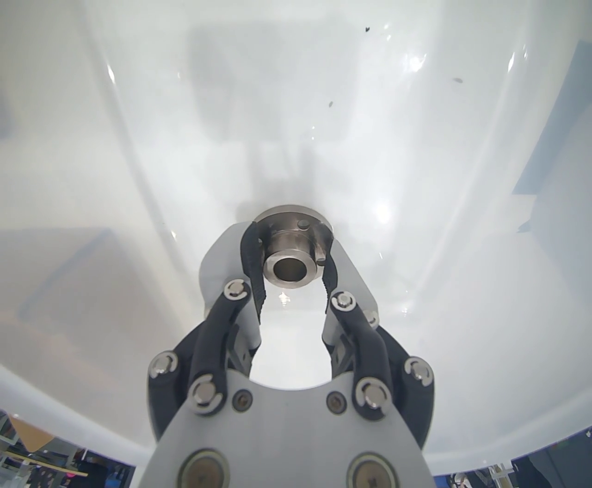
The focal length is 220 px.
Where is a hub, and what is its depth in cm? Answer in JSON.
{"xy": [289, 267], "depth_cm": 12.4}
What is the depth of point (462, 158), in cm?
10.4
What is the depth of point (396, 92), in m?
0.089
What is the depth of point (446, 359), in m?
0.209
